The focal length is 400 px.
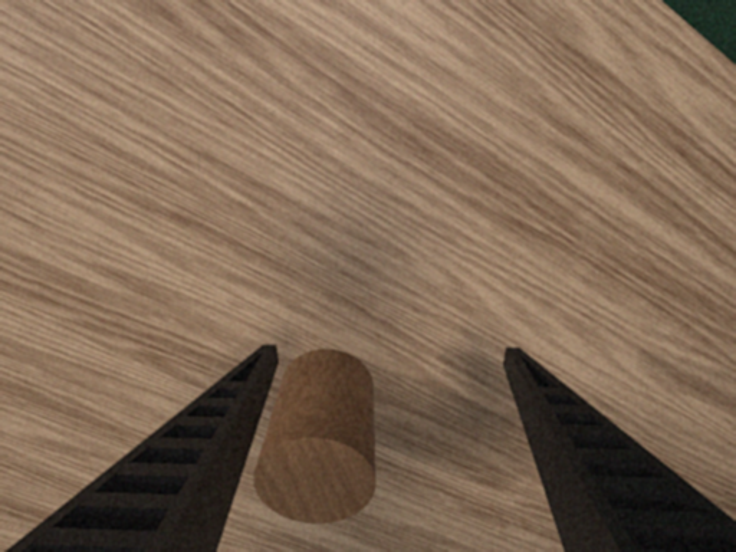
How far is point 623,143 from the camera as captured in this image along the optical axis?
0.144 meters

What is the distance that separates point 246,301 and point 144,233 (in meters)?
0.047

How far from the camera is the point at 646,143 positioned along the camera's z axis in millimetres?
144

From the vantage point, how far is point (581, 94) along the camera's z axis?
0.452ft

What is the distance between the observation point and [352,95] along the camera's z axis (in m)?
0.138

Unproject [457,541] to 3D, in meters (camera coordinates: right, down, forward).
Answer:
(0.053, 0.156, 0.235)

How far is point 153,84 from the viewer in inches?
5.36

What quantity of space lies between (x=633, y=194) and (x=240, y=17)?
15.2 cm

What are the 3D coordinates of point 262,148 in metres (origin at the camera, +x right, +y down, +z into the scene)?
(-0.038, -0.046, 0.145)

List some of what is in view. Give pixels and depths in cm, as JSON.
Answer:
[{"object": "cylinder", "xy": [319, 440], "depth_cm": 13.3}]

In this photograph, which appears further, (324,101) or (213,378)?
(213,378)

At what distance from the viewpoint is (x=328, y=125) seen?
0.465 feet

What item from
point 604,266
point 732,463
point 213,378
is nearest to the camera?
point 604,266

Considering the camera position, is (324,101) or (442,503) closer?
(324,101)

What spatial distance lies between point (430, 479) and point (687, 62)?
210 mm

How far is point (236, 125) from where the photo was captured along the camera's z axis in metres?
0.142

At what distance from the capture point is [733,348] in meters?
0.180

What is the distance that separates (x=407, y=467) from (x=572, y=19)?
0.206m
